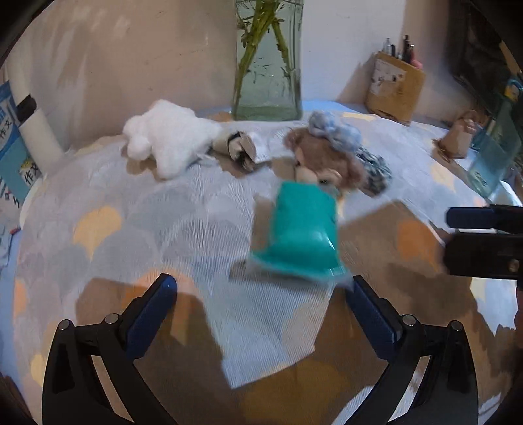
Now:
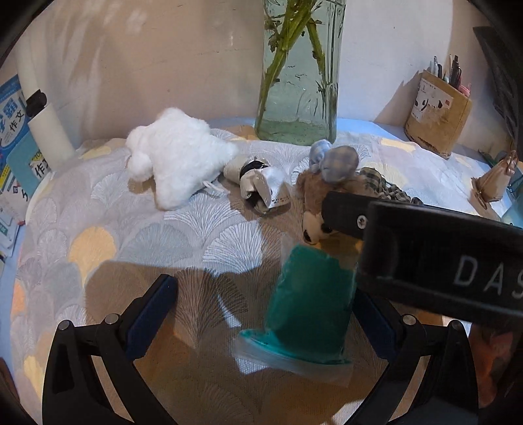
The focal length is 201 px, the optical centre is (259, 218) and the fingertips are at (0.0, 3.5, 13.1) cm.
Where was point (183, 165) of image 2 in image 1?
[180, 140]
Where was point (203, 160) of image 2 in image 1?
[196, 136]
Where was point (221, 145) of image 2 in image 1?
[209, 124]
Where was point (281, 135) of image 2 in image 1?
[255, 117]
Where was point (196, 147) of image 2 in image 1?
[189, 126]
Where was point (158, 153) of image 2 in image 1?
[156, 132]
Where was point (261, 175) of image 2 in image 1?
[247, 136]
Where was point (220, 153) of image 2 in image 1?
[209, 130]
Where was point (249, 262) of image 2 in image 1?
[245, 210]
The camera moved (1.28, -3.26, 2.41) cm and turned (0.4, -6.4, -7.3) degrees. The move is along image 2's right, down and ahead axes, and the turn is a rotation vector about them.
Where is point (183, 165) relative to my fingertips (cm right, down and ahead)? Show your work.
Match in image 1: (180, 140)
Lens distortion: too large to triangulate
Depth by eye ≈ 13.1 cm
Right of the camera ≈ -5.4 cm
Down from the camera ≈ -3.7 cm
Offset = (right, down, depth) - fingertips = (-5.4, -3.7, 13.1) - (0.0, 3.5, 13.1) = (-5.4, -7.2, 0.0) cm
Between the fingers? no
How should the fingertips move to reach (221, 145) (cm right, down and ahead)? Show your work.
Match in image 1: (209, 124)
Lens distortion: too large to triangulate
Depth by eye ≈ 14.9 cm
Right of the camera ≈ -3.0 cm
Down from the camera ≈ -5.8 cm
Offset = (right, down, depth) - fingertips = (-3.0, -5.8, 14.9) - (0.0, 3.5, 13.1) = (-3.0, -9.3, 1.8) cm
Between the fingers? no
